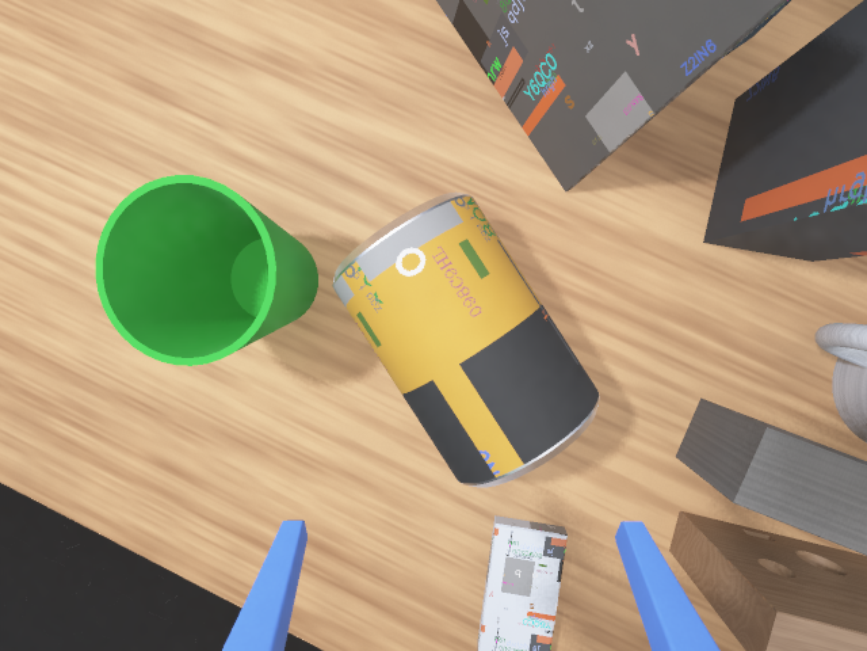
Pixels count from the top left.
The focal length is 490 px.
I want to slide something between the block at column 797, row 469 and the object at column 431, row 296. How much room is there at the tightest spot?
5.9 cm.

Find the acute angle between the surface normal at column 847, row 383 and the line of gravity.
87 deg.

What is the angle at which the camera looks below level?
84 deg.

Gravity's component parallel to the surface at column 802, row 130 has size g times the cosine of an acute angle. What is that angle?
0 deg.

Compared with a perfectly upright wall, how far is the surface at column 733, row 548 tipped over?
0 deg.

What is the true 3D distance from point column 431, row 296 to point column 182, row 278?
12.5 cm.

